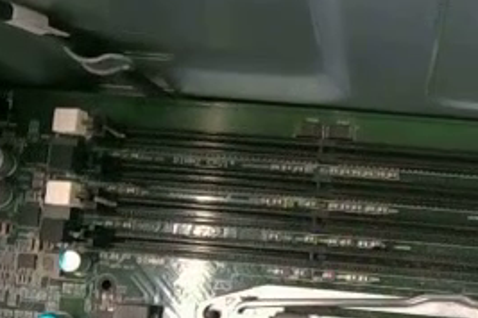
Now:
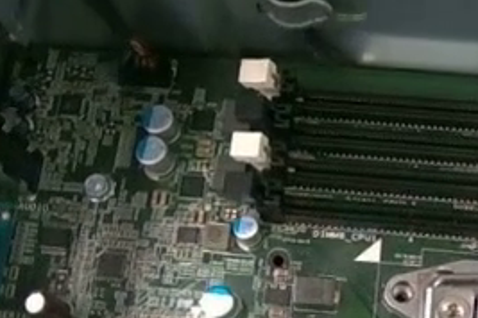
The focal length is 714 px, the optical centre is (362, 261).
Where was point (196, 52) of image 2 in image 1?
[29, 84]
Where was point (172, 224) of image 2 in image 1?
[13, 251]
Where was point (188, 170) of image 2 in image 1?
[26, 201]
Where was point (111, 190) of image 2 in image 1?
out of view
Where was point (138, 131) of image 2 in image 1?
out of view
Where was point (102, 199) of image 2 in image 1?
out of view
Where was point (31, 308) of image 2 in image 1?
out of view
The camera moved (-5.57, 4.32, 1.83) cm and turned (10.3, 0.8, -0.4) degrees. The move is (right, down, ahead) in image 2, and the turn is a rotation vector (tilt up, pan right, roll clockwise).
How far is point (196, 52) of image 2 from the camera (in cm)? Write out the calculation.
Match in image 1: (29, 84)
Lens distortion: small
Corrected for the turn = (29, 84) rotated by (-10.3, -0.8, 0.4) degrees = (27, 213)
Parallax in x = 27 - 196 = -169 px
Pixels from centre = 27 - 362 = -335 px
Depth = (focal length × move right - pixels from centre × move ahead) / parallax = (714 × (-5.57) - (-335) × 1.83) / (-169) = (-3976.98 - (-613.05)) / (-169) = -3363.93 / (-169) = 19.9 cm
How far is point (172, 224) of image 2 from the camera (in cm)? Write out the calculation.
Match in image 1: (13, 251)
Lens distortion: small
Corrected for the turn = (13, 251) rotated by (-10.3, -0.8, 0.4) degrees = (-5, 378)
Parallax in x = -5 - 172 = -177 px
Pixels from centre = -5 - 362 = -367 px
Depth = (focal length × move right - pixels from centre × move ahead) / parallax = (714 × (-5.57) - (-367) × 1.83) / (-177) = (-3976.98 - (-671.61)) / (-177) = -3305.37 / (-177) = 18.7 cm
